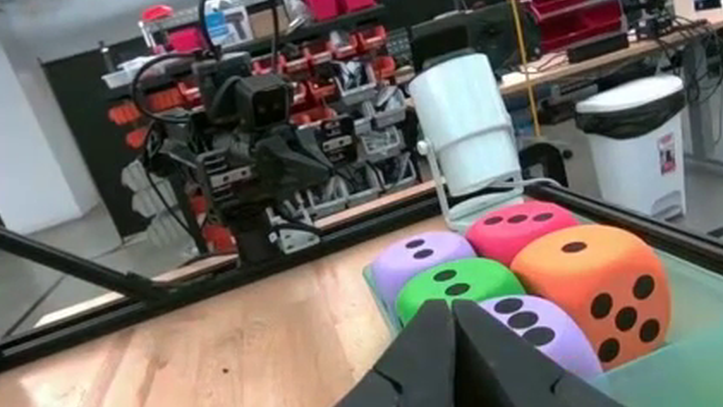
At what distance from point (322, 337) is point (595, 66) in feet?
6.90

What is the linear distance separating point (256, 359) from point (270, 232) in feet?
0.80

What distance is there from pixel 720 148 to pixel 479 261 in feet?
10.03

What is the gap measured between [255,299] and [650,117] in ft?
6.35

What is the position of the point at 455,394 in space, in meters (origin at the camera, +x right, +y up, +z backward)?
(0.015, -0.031, -0.088)

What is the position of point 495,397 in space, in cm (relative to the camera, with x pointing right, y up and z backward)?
(1.7, -2.5, -7.0)

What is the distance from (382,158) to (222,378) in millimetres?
1971

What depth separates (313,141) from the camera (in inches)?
23.41

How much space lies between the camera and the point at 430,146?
26.44 inches

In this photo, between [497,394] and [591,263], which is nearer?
[497,394]

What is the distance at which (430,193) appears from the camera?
2.667 feet

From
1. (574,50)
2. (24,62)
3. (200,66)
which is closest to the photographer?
(200,66)

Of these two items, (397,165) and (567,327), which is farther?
(397,165)

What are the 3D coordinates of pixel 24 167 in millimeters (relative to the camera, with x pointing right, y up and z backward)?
(-2796, 293, -4833)

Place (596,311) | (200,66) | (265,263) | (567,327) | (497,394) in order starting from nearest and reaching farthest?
(497,394) < (567,327) < (596,311) < (200,66) < (265,263)

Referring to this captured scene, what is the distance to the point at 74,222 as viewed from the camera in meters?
4.92

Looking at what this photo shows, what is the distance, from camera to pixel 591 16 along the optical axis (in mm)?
3156

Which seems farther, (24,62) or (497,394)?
(24,62)

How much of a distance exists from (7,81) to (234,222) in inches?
192.37

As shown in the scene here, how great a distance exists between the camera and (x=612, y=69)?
7.486 ft

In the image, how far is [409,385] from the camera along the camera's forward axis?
6.9 cm

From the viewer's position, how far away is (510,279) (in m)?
0.35

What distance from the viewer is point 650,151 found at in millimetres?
2147
